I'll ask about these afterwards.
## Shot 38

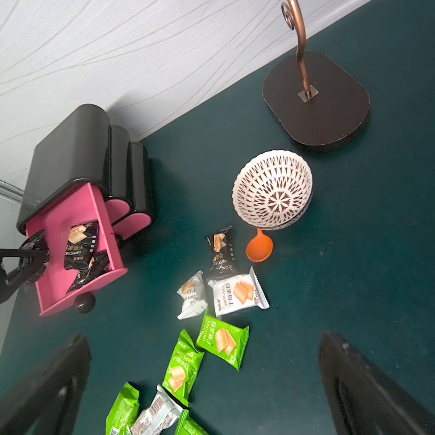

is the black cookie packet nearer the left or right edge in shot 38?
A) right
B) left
B
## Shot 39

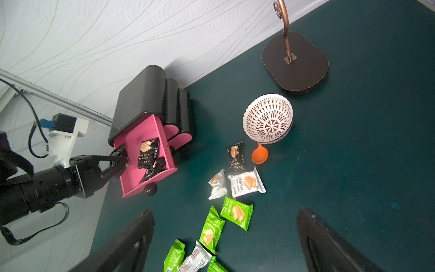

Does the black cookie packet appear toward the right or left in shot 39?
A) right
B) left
B
